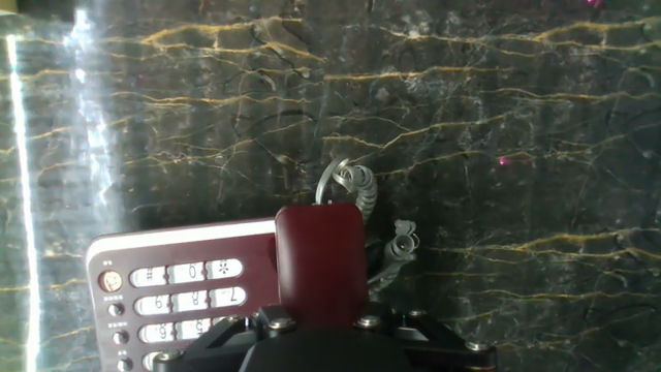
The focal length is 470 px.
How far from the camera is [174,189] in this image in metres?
0.319

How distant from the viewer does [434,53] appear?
1.001ft

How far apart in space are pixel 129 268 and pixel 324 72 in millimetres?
173

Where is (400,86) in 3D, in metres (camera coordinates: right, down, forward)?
(0.044, -0.063, 0.309)

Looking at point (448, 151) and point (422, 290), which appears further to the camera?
point (422, 290)

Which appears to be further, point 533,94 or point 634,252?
point 634,252

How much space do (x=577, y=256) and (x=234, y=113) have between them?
0.263 meters

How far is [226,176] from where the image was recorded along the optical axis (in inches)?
12.54

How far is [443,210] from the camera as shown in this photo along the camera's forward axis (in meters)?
0.328

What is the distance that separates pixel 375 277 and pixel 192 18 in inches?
8.17

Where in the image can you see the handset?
[323,257]

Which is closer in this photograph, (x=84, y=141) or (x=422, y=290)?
(x=84, y=141)

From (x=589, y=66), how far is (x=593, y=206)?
0.096m

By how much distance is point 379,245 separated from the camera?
0.331 m

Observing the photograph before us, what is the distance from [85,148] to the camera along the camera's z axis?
0.312m

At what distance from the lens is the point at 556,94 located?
31.3 cm

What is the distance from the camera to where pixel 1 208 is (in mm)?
319

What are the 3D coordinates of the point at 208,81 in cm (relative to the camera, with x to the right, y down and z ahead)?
(-8.2, -6.5, 30.5)
